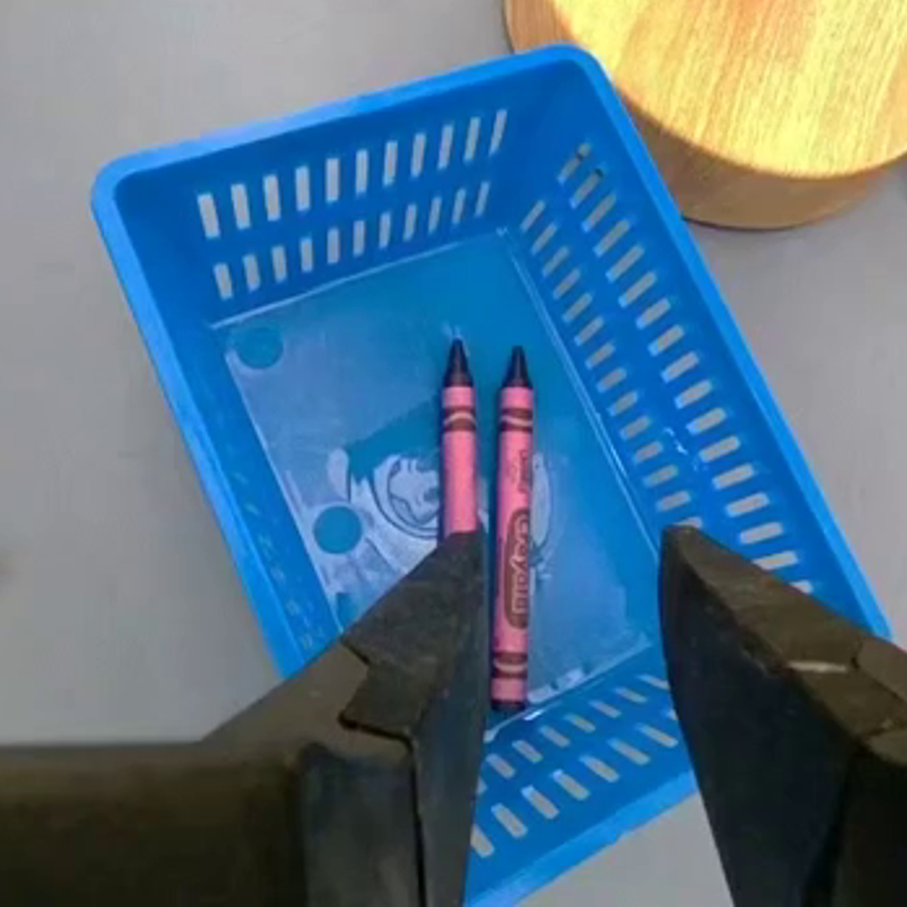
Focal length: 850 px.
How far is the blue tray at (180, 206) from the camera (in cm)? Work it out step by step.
True size ≈ 11.4 cm
Opposite edges: (238, 571), (734, 319)
Size in pixels = √((734 − 238)² + (571 − 319)²) = 556 px
Depth = focal length × true size ÷ size in pixels = 850 × 11.4 ÷ 556 = 17.4 cm
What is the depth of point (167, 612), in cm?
19.6
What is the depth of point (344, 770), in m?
0.041
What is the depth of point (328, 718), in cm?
6.1
